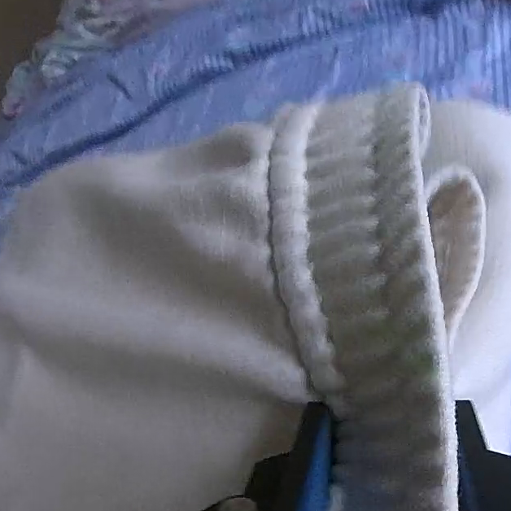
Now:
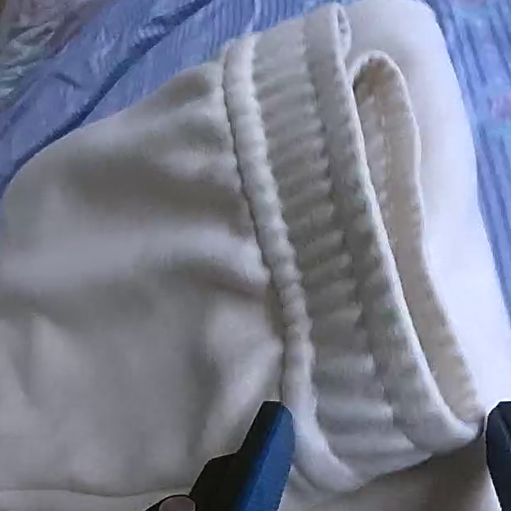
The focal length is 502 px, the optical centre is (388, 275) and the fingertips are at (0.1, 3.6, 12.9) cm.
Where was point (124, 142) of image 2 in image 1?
[149, 192]
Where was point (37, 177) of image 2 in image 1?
[55, 195]
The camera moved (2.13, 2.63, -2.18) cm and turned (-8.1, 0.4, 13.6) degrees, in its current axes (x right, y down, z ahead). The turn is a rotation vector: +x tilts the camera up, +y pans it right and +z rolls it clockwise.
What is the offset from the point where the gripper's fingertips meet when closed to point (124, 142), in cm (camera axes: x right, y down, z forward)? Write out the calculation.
In image 1: (149, 192)
Lens distortion: too large to triangulate
Depth ≈ 19.6 cm
Right of the camera ≈ -11.8 cm
Down from the camera ≈ -5.9 cm
Offset = (right, down, depth) − fingertips = (-11.8, -5.9, 19.6) − (0.1, 3.6, 12.9) = (-11.9, -9.5, 6.7) cm
If I closed now, would that point be between the fingertips? no
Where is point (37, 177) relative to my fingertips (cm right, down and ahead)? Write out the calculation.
In image 1: (55, 195)
Lens distortion: too large to triangulate
Depth ≈ 24.3 cm
Right of the camera ≈ -21.0 cm
Down from the camera ≈ -5.8 cm
Offset = (right, down, depth) − fingertips = (-21.0, -5.8, 24.3) − (0.1, 3.6, 12.9) = (-21.1, -9.4, 11.4) cm
If I closed now, would that point be between the fingertips? no
